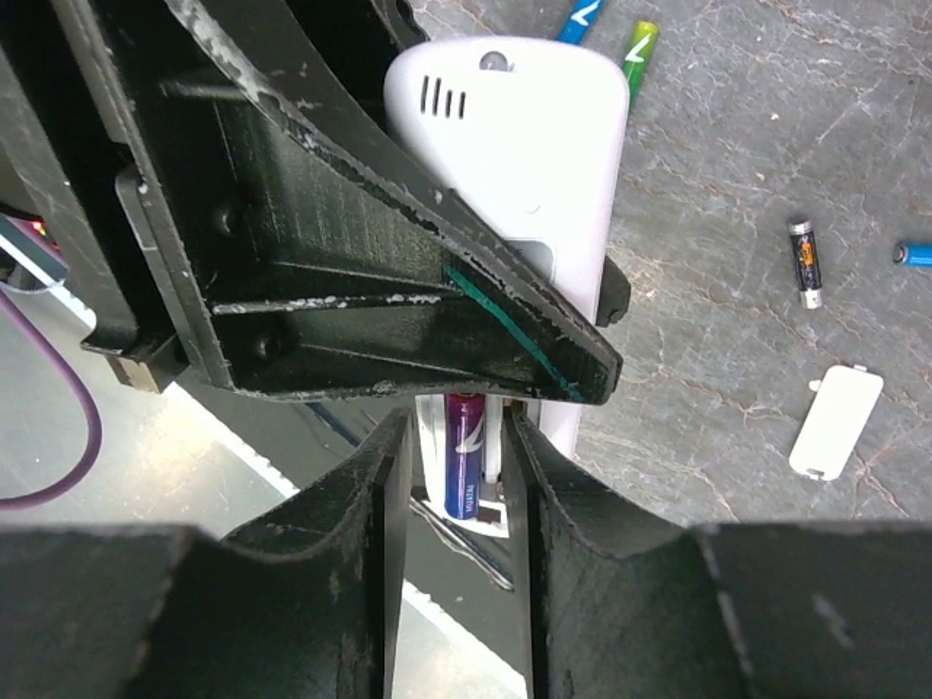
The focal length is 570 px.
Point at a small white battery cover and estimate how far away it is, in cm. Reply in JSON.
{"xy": [849, 392], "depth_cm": 28.7}
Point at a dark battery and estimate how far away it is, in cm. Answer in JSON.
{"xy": [801, 229], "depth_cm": 26.1}
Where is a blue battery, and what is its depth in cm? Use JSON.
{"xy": [910, 254], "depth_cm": 25.6}
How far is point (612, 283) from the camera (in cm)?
13.1
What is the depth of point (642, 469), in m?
0.326
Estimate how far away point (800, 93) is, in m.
0.252
